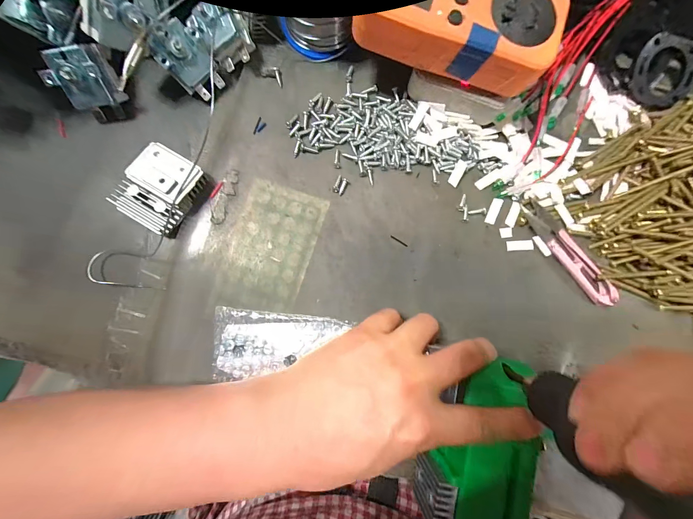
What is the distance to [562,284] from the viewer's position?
234 millimetres

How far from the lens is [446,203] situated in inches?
9.20

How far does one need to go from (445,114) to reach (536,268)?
5.62 inches

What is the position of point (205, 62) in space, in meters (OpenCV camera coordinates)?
(-0.104, -0.145, 0.215)

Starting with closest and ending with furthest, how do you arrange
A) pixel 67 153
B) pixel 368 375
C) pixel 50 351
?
1. pixel 368 375
2. pixel 50 351
3. pixel 67 153

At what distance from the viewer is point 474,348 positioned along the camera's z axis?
16.6 cm

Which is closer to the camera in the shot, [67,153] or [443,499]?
[443,499]

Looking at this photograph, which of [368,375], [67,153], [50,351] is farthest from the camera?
[67,153]

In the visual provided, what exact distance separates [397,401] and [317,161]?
0.181m

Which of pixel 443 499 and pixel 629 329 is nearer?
pixel 443 499

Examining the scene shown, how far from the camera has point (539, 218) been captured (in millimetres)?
232

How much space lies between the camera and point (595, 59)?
24.8cm

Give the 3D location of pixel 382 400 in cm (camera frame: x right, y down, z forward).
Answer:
(1.8, 7.2, 14.8)

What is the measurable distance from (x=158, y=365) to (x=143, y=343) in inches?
0.75

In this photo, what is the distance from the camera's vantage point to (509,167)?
0.232 meters

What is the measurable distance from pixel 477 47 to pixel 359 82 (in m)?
0.094

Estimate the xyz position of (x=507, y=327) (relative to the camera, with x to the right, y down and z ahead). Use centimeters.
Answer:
(12.7, 5.3, 23.0)

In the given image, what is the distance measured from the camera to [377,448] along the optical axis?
0.141 metres

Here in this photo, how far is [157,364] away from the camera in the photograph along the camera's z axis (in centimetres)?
21.2

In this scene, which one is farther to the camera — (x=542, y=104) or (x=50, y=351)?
(x=542, y=104)

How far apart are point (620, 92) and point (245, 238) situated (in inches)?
13.05

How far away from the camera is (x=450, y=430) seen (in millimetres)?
151

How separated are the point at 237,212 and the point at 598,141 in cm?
30.4
